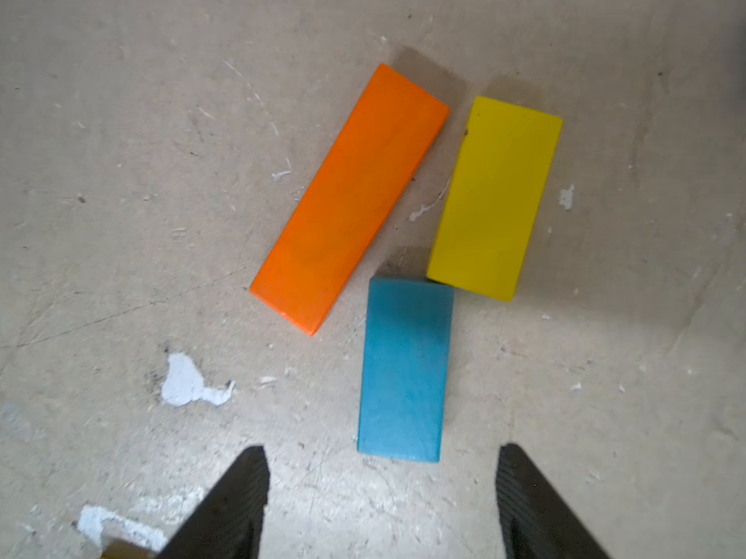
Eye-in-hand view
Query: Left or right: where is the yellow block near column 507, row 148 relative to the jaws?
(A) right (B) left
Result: (A) right
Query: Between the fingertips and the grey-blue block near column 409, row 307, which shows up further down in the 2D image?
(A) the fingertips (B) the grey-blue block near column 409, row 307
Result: (A) the fingertips
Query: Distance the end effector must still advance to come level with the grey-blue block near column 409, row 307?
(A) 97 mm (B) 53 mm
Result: (B) 53 mm
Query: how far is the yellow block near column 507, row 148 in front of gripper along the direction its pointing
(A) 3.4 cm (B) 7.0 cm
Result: (B) 7.0 cm
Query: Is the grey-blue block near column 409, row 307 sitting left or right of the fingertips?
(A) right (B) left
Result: (A) right
